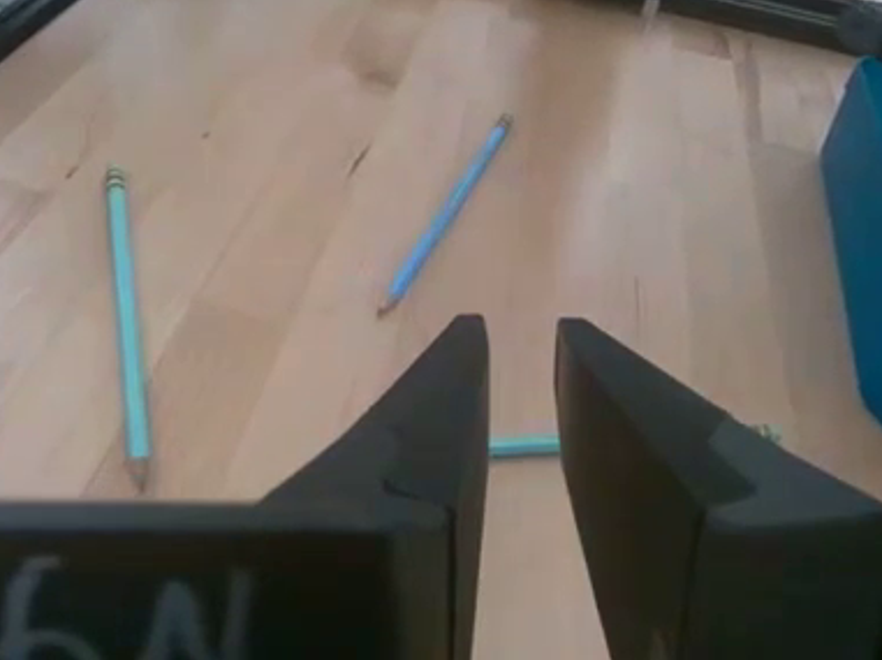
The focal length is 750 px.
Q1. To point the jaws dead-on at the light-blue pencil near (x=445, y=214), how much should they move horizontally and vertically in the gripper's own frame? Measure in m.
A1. left: 0.012, then down: 0.073

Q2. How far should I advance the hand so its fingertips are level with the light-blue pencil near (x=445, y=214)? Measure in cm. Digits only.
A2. 28.9

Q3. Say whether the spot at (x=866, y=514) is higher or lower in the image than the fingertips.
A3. lower

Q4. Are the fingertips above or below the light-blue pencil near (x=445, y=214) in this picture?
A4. below

